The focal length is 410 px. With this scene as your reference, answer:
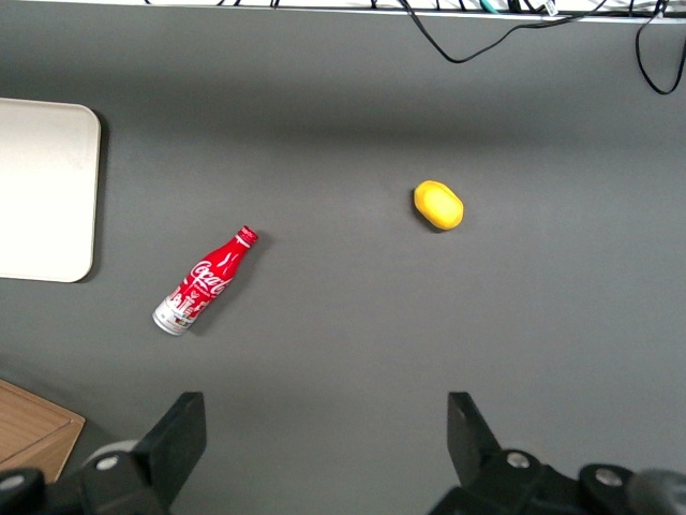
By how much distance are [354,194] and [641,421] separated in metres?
0.589

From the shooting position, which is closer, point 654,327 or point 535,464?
point 535,464

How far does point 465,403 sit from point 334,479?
24.03 inches

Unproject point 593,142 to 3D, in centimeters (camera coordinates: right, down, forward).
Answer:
(38.9, -18.4, 64.9)

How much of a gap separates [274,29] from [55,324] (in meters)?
0.571

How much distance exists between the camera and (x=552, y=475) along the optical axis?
98 millimetres

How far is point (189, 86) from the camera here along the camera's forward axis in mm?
633

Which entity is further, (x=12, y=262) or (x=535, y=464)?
(x=12, y=262)

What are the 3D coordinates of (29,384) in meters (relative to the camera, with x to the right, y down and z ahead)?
(-0.497, 0.198, 0.638)

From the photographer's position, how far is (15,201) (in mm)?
630

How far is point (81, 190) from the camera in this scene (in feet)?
2.076

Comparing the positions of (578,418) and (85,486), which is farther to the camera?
(578,418)

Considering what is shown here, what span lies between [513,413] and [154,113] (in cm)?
73.5

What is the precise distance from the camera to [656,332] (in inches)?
25.93

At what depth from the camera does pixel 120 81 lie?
2.069 feet

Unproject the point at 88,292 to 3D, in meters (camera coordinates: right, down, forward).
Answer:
(-0.403, 0.053, 0.637)

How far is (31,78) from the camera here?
62.7 centimetres

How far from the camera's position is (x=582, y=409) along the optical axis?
2.159ft

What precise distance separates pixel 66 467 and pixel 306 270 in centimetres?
48.7

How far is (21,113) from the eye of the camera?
0.628 meters

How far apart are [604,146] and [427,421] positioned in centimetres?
51.8
